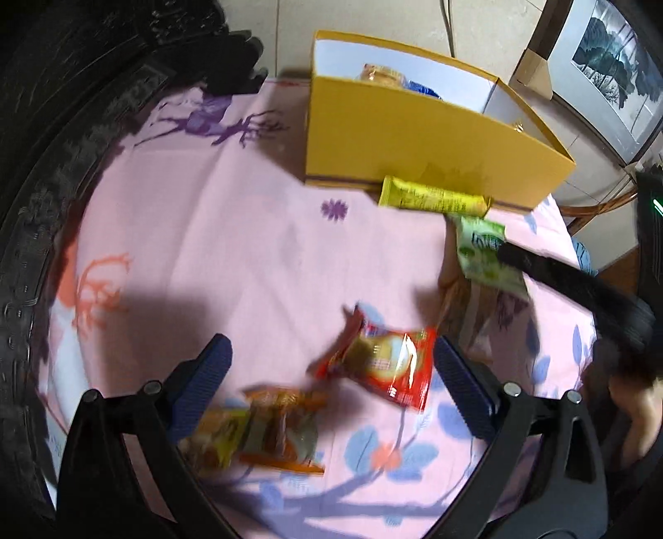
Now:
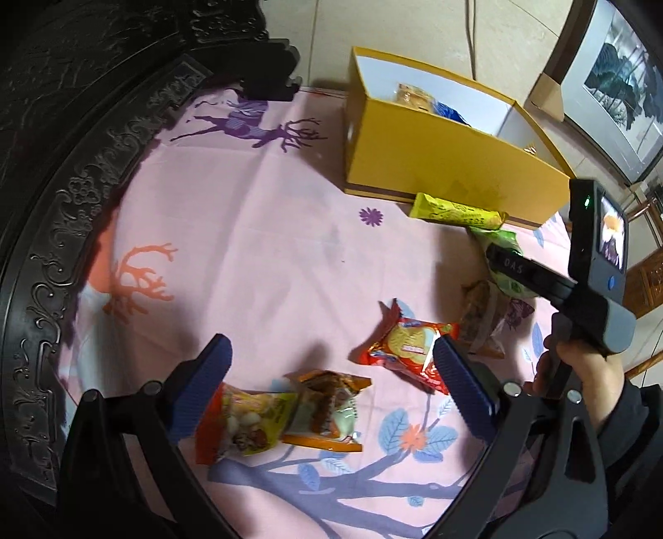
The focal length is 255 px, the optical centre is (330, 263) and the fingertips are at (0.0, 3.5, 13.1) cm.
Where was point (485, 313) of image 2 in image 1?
[465, 314]
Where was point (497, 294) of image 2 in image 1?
[479, 291]
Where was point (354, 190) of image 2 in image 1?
[315, 181]
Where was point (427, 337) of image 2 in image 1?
[394, 347]
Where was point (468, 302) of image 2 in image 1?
[445, 302]
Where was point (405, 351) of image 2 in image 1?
[369, 364]
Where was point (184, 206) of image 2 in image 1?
[141, 213]
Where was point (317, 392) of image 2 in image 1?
[270, 411]
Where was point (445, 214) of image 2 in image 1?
[419, 201]
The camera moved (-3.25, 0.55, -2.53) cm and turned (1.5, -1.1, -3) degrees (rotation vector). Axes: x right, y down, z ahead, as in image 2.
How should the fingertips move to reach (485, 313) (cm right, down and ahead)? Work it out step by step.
Same point in image 1: (465, 314)
Lens distortion: too large to triangulate
Estimated depth ≈ 20.0 cm
Right of the camera ≈ 14.2 cm
Down from the camera ≈ 4.5 cm
Offset = (right, down, depth) - fingertips = (14.2, 4.5, 20.0) - (0.0, 3.5, 13.1) = (14.2, 1.0, 6.9) cm
Between the fingers? no
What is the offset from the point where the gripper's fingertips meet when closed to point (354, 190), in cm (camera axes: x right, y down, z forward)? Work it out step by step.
Same point in image 1: (315, 181)
Lens distortion: small
Without the rotation = (315, 181) rotated by (-1.5, 1.1, 3) degrees = (324, 188)
Parallax in x = 324 - 354 = -30 px
Pixels from centre = 324 - 330 = -6 px
Depth = (focal length · move right - pixels from centre · move ahead) / parallax = (255 · (-3.25) - (-6) · (-2.53)) / (-30) = (-828.75 - 15.18) / (-30) = -843.93 / (-30) = 28.1 cm
Right of the camera ≈ 2.6 cm
Down from the camera ≈ -8.3 cm
Offset = (right, down, depth) - fingertips = (2.6, -8.3, 28.1) - (0.0, 3.5, 13.1) = (2.6, -11.8, 15.0) cm
Between the fingers? no
